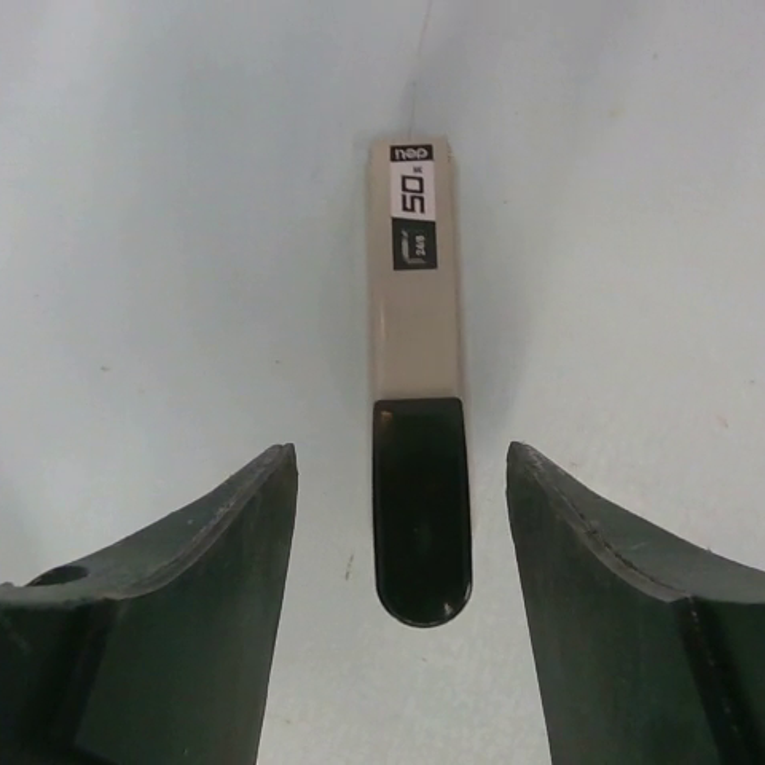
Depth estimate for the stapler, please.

17.9 centimeters

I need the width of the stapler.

2.5 centimeters

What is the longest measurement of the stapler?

14.2 centimeters

